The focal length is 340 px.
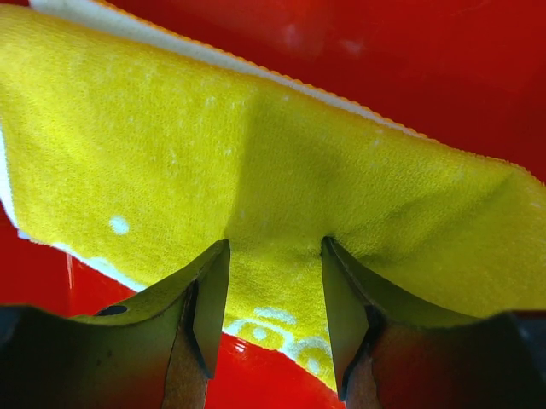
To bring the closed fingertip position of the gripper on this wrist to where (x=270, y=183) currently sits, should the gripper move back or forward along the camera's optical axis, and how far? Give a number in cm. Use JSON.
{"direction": "back", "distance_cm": 2.4}

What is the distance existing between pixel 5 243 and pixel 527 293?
0.804 feet

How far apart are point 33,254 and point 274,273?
0.164m

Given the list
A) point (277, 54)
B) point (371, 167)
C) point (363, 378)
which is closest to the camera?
point (363, 378)

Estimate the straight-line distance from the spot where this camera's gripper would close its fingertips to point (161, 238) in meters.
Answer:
0.051

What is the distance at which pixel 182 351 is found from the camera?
0.078 m

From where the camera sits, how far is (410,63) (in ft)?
0.401

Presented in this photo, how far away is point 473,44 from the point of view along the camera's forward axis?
0.374 ft

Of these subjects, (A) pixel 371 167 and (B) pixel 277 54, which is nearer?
(A) pixel 371 167

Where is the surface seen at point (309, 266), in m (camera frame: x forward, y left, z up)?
(0.144, -0.013, -0.026)

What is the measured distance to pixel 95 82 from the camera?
0.377 ft

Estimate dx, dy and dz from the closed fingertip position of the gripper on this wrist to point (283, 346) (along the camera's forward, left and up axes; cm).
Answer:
(1.9, -0.5, -5.2)

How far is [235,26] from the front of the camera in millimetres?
133

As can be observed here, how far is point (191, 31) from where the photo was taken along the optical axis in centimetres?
13.8

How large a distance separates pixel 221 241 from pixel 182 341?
0.064 m

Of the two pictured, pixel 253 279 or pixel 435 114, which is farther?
pixel 253 279

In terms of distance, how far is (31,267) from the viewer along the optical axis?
0.692ft

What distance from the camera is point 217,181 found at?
129mm

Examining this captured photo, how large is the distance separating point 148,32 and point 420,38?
0.096 m

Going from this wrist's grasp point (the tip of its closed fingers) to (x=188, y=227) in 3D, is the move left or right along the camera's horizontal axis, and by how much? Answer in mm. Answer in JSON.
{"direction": "left", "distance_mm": 37}

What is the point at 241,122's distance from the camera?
11.4 centimetres

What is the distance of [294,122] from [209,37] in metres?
0.059

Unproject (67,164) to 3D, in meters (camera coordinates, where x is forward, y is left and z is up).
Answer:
(0.141, 0.090, 0.018)

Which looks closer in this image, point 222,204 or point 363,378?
point 363,378

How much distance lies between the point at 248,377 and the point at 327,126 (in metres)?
0.202

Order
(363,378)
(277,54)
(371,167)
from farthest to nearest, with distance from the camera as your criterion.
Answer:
(277,54), (371,167), (363,378)

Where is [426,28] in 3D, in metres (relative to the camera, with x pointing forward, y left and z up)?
(0.116, -0.052, 0.062)
